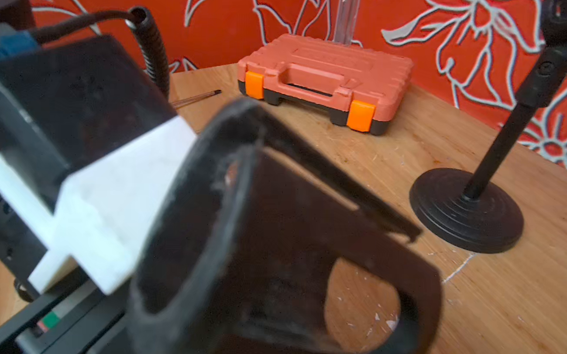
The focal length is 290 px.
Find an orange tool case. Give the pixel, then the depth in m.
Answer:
(326,79), 0.480 m

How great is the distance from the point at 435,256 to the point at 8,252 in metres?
0.334

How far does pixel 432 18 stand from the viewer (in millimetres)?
584

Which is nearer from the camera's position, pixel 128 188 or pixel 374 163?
pixel 128 188

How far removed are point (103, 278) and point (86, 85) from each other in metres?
0.039

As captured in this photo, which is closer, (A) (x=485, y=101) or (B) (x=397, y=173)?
(B) (x=397, y=173)

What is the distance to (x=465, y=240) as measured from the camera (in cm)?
30.9

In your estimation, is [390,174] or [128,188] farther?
[390,174]

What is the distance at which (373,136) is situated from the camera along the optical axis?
18.18 inches

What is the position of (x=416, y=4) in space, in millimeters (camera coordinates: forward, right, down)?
(607, 263, -320)

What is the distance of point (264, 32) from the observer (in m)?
0.700

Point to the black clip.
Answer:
(266, 246)

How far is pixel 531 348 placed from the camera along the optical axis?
24.3 cm

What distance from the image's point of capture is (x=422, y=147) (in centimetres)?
44.7

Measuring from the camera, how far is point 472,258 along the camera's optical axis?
0.998ft

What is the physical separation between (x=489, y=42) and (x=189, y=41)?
56.1 centimetres

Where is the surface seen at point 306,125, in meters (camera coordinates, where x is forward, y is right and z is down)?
(0.476, 0.035, -0.077)

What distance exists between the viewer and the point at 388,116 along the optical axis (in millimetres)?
436

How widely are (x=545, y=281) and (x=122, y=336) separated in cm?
36.3
